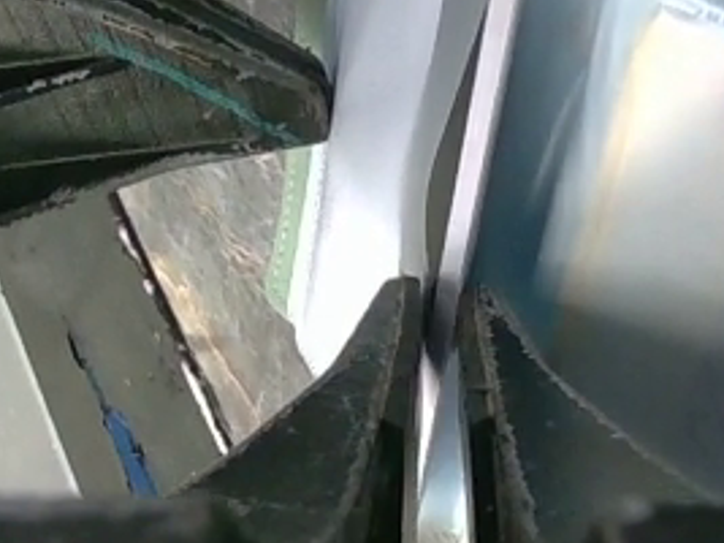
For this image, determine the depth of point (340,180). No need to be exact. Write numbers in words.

nineteen centimetres

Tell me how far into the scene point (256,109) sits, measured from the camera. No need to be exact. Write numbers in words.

eighteen centimetres

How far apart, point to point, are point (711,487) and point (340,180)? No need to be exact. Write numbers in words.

eight centimetres

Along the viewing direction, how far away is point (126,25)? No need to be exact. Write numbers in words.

seventeen centimetres

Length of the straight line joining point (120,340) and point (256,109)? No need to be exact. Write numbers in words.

sixteen centimetres

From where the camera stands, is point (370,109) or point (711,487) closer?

point (711,487)

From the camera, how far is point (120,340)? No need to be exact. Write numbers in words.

thirty-three centimetres

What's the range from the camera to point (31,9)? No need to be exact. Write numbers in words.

sixteen centimetres

